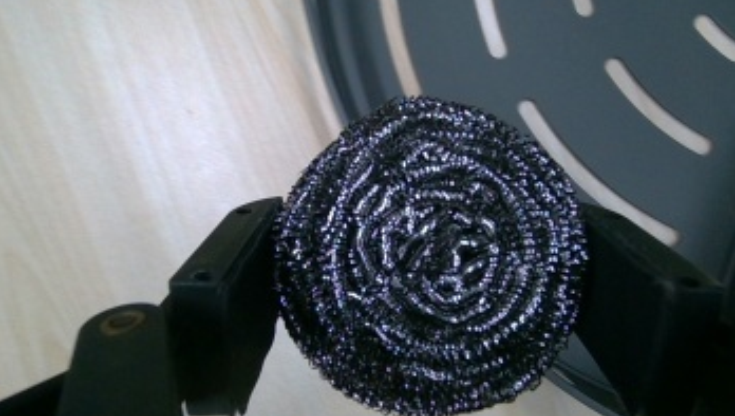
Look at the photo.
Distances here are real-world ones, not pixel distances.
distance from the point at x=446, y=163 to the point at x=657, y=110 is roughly 0.167 metres
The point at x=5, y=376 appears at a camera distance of 0.214 metres.
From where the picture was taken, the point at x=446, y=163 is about 0.069 metres away.
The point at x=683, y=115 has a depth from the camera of 0.188 metres.
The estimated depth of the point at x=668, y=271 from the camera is 0.065 metres.
